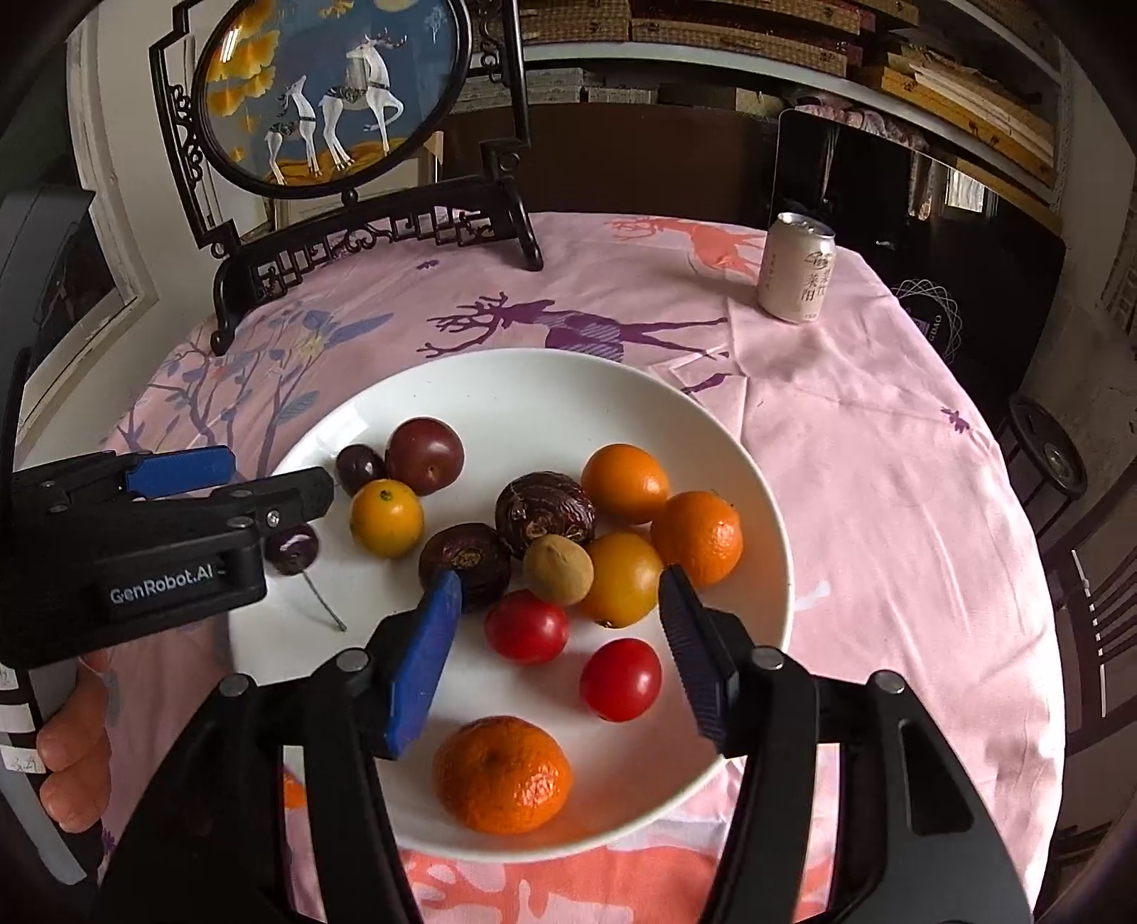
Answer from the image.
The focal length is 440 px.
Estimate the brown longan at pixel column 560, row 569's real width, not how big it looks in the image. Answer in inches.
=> ~1.0 in.
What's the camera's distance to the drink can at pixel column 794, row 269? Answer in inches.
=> ~11.9 in.
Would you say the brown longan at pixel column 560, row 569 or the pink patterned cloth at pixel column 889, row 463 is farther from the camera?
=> The pink patterned cloth.
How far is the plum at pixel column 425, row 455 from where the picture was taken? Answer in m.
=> ~0.203 m.
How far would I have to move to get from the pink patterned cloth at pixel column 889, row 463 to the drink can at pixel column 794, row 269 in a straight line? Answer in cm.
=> ~18.0 cm.
